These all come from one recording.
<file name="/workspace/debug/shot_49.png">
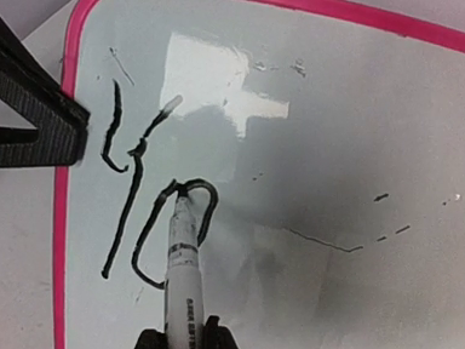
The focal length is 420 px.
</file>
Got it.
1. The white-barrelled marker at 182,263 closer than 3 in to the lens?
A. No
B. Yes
A. No
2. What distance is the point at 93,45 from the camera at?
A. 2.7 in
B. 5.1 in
B. 5.1 in
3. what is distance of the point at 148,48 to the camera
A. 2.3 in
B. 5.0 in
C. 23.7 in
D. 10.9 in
B. 5.0 in
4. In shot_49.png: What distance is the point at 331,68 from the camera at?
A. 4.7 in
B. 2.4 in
A. 4.7 in
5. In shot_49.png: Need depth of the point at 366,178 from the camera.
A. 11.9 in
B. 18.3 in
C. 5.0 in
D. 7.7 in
C. 5.0 in
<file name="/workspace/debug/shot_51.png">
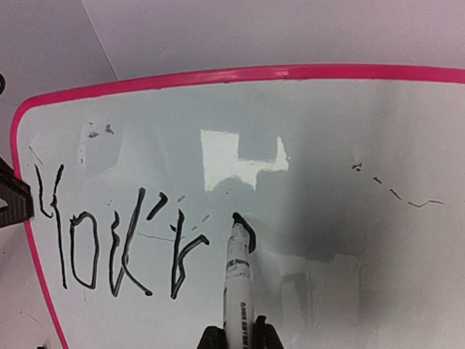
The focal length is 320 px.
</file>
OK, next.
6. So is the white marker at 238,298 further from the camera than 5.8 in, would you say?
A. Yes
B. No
B. No
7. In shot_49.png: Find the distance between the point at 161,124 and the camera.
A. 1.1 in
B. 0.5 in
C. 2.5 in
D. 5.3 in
D. 5.3 in
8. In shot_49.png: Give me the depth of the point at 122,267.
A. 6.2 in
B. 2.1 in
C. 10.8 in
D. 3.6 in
A. 6.2 in
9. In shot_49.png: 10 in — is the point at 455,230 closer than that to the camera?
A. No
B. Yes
B. Yes
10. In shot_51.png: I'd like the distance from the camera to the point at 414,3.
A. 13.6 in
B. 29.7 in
A. 13.6 in
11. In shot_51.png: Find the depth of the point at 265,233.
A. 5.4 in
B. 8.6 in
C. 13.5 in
A. 5.4 in
